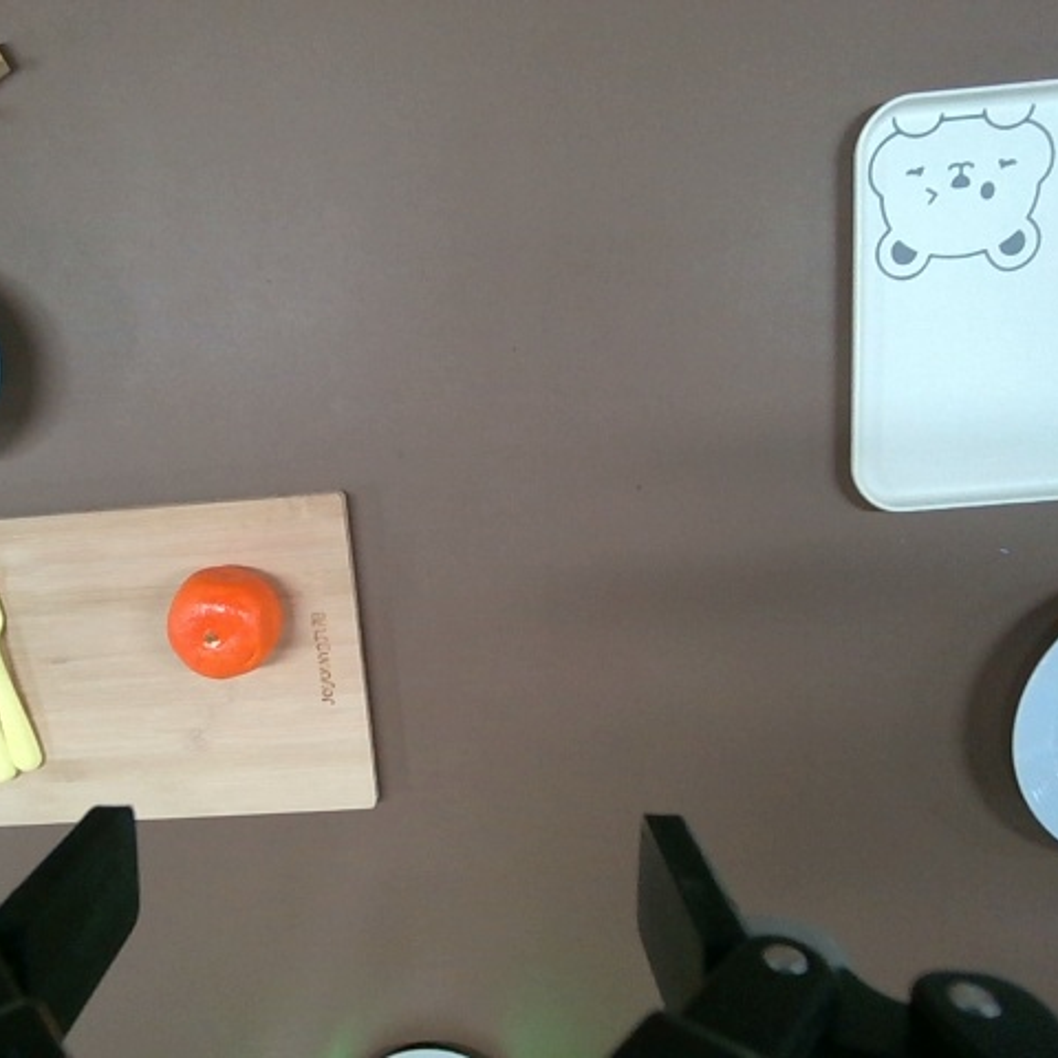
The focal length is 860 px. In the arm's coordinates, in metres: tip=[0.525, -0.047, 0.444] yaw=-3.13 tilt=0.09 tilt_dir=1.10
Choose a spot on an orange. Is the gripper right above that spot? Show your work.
Orange: pixel (228, 611)
Spot straight below the gripper: (455, 520)
Error right in the image ≈ -0.146 m
Error up in the image ≈ -0.048 m
Image right, in the arm's axes = (cos(yaw), sin(yaw)) = (cos(-3.13), sin(-3.13)) = (-1.000, -0.012)
Image up, in the arm's axes = (-sin(yaw), cos(yaw)) = (0.012, -1.000)
Move = error right * image right + error up * image up = -0.146 * (-1.000, -0.012) + (-0.048) * (0.012, -1.000) = (0.145, 0.050) m
Target = tip + move = (0.525, -0.047) + (0.145, 0.050) = (0.670, 0.003) m
Length of the move = sqrt(0.145^2 + 0.050^2) = 0.153 m
Lined up (within 0.02 m)? 0.153 >= 0.02, so no
